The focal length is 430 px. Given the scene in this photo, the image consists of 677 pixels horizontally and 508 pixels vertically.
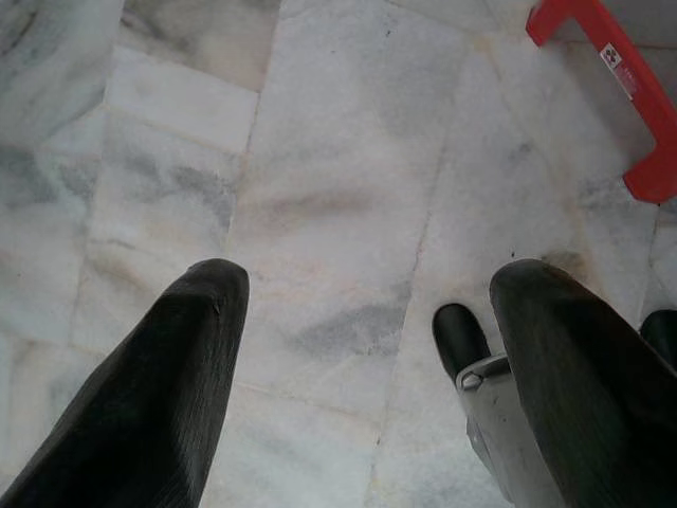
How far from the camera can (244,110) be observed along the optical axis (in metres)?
0.74

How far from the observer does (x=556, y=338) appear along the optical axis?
74 millimetres

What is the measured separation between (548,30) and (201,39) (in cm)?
56.8

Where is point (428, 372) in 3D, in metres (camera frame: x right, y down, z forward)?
(0.130, 0.176, 0.661)

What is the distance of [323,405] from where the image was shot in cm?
69.0

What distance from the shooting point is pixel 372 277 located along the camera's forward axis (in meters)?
0.68

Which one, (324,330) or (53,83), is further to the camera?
(53,83)

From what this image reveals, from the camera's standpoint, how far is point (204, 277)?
0.274 ft

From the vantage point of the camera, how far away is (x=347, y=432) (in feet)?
2.24

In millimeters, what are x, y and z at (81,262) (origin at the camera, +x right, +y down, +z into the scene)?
(-483, 10, 789)

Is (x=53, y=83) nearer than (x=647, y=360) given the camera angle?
No

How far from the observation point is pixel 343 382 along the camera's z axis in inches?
26.96

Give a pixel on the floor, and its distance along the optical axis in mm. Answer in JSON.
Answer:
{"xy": [339, 189], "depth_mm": 699}

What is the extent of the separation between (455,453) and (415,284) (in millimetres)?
262

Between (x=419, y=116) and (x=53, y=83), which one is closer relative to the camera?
(x=419, y=116)

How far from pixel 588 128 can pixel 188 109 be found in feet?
2.14

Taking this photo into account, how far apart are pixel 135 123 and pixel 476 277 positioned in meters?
0.65

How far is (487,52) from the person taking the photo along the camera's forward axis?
667 mm
